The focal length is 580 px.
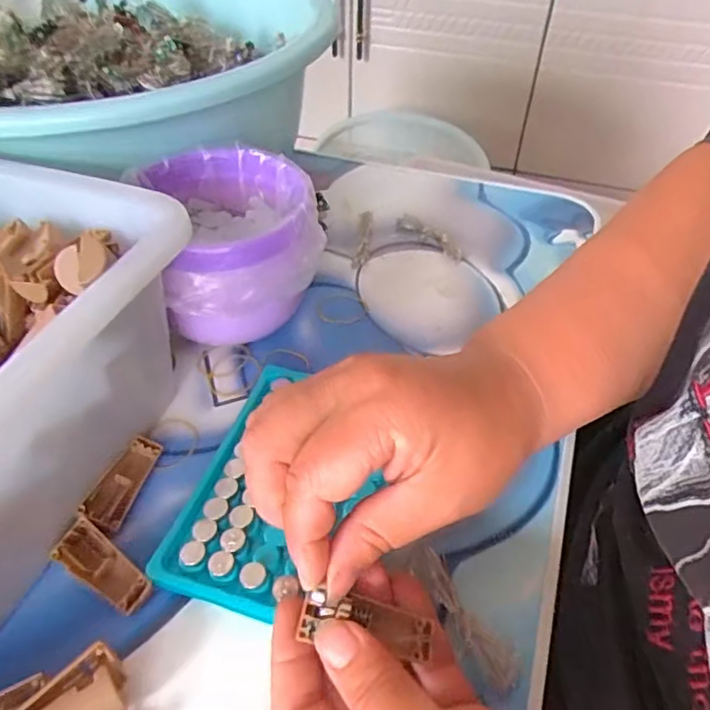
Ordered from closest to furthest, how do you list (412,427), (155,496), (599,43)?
(412,427) < (155,496) < (599,43)

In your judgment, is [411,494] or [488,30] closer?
[411,494]

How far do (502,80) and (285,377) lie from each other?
1.179 m

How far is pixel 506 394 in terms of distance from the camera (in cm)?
22.4

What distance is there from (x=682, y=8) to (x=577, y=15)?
0.174 meters

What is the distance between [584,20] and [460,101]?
299mm

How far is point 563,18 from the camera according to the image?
1075mm

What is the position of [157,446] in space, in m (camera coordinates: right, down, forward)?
(-0.105, 0.049, 0.308)

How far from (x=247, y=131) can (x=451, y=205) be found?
0.592 ft

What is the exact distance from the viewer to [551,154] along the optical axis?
1.243 m

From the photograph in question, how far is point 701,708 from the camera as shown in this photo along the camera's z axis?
0.636ft

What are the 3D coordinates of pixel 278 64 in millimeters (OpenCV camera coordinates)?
(-47, -178, 356)

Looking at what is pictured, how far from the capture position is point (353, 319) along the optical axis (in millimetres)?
387

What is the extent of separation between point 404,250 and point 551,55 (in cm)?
91.2

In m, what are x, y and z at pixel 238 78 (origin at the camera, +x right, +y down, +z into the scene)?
(-0.069, -0.164, 0.344)

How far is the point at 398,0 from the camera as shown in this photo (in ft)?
3.731

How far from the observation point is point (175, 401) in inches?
13.23

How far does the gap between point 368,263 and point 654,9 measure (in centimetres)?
96.5

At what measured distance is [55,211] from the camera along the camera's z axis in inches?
11.71

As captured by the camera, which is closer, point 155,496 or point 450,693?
point 450,693

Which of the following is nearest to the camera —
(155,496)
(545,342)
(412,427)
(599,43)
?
(412,427)

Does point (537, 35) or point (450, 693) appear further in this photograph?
point (537, 35)

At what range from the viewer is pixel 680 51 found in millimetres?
1061
